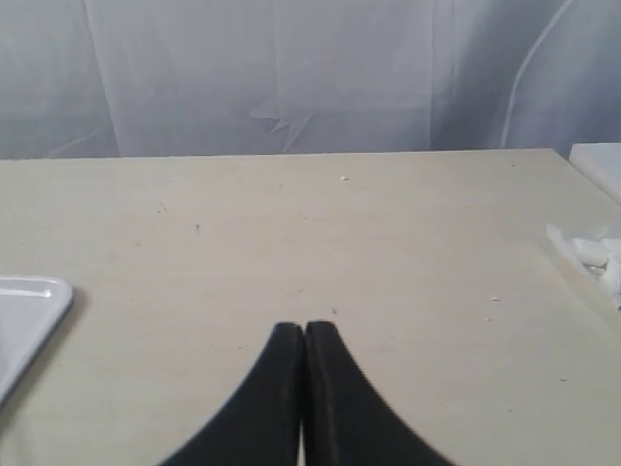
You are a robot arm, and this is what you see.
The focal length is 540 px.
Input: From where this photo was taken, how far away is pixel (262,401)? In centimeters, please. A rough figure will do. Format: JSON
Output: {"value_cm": 8}
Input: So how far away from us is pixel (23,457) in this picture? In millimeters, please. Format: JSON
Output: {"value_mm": 315}
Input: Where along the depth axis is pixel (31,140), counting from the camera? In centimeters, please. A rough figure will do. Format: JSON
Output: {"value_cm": 82}
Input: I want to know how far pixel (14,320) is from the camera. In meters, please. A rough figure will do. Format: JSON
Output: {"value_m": 0.41}
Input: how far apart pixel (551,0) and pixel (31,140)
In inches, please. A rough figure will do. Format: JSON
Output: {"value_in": 30}
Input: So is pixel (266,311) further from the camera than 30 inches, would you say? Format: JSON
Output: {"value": false}
